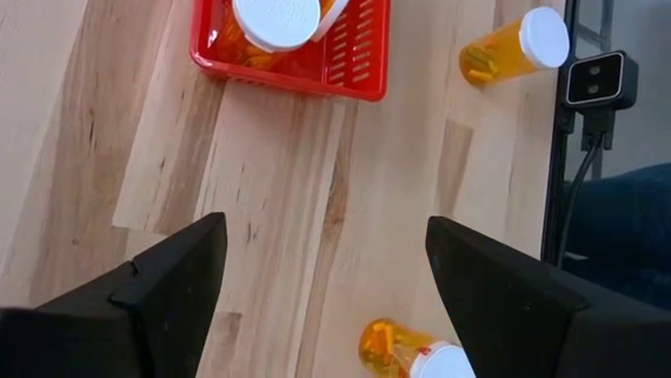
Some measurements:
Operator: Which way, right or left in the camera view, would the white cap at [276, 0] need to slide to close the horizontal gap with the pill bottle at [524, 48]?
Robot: Right.
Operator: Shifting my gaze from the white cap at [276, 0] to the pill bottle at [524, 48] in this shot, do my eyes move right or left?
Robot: Right.
